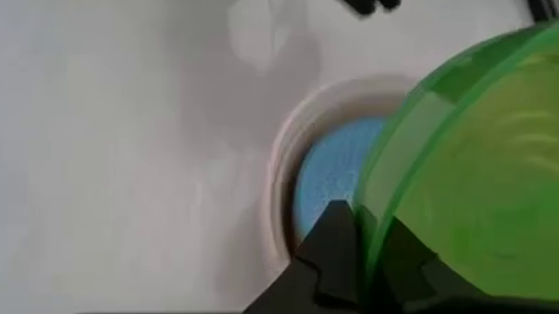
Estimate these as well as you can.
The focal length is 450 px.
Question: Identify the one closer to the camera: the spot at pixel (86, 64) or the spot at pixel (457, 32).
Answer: the spot at pixel (86, 64)

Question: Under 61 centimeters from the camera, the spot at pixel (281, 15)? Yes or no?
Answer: yes

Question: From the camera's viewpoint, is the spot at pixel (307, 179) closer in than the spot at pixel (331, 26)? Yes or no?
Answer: yes

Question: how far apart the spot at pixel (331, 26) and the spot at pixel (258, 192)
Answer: around 19.7 centimeters

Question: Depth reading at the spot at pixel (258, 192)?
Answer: around 34.3 centimeters

